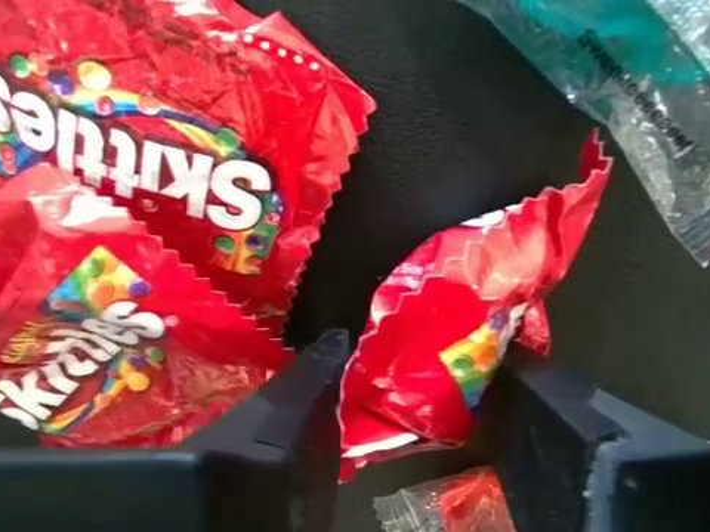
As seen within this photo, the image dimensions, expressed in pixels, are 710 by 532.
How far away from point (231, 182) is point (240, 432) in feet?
0.151

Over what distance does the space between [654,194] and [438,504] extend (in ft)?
0.287

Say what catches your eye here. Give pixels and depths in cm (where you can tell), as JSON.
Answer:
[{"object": "clear wrapper", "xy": [691, 102]}, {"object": "small red packet", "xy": [460, 348], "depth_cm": 7.7}]

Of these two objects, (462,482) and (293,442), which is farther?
(462,482)

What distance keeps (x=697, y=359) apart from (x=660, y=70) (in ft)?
0.213

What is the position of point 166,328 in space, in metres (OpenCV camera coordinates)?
(-0.036, 0.012, 0.094)

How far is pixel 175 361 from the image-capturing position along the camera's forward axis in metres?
0.099

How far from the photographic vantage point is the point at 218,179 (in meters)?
0.088

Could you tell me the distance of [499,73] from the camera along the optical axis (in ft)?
0.280

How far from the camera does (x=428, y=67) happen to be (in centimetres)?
8.6

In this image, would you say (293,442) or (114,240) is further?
(114,240)

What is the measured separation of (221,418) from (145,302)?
36mm

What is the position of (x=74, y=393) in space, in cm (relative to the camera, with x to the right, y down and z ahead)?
(-6.0, 2.8, 10.5)

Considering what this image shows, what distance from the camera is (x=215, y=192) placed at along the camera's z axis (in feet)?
0.292

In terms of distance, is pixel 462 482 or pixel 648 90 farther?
pixel 462 482

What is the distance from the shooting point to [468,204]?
3.73 inches

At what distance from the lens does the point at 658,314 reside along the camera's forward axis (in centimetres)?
9.8

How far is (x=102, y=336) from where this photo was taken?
95 mm
